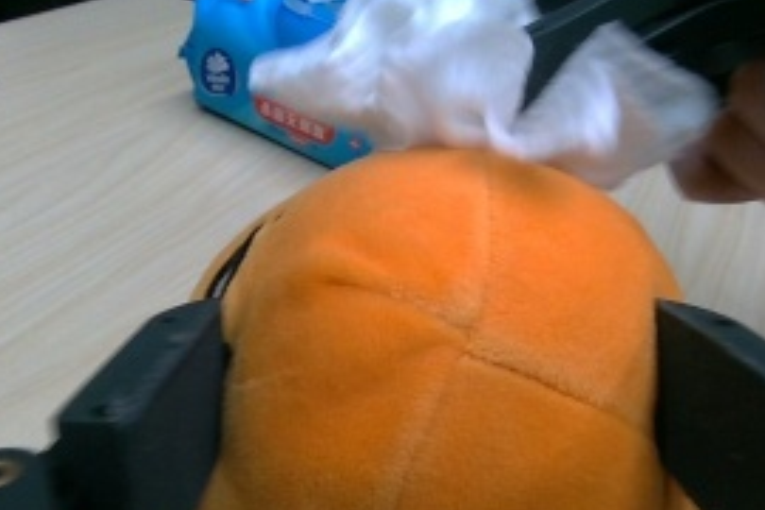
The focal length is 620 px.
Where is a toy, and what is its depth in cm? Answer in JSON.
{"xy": [443, 500], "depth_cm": 7.8}
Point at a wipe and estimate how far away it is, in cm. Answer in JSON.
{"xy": [415, 72], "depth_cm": 10.9}
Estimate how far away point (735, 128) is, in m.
0.177
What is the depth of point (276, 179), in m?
0.339
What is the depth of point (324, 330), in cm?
8.3
